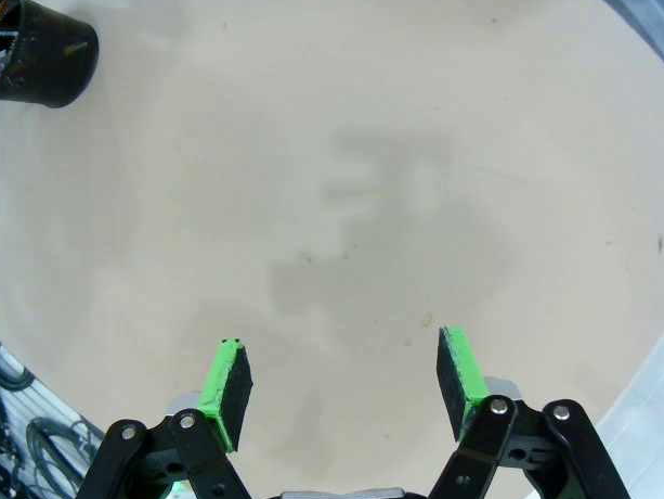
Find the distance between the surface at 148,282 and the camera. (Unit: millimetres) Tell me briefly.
Seen from the camera, the surface at 148,282 lies at a depth of 293 millimetres.
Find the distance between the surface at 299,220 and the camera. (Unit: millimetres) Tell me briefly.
Seen from the camera, the surface at 299,220 lies at a depth of 278 millimetres.
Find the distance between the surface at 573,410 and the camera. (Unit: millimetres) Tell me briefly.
Seen from the camera, the surface at 573,410 lies at a depth of 83 millimetres.
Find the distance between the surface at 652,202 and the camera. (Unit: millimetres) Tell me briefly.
Seen from the camera, the surface at 652,202 lies at a depth of 260 millimetres.
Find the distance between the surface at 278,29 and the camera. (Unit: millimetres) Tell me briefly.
Seen from the camera, the surface at 278,29 lies at a depth of 252 millimetres.
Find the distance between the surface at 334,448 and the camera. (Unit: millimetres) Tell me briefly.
Seen from the camera, the surface at 334,448 lies at a depth of 316 millimetres.
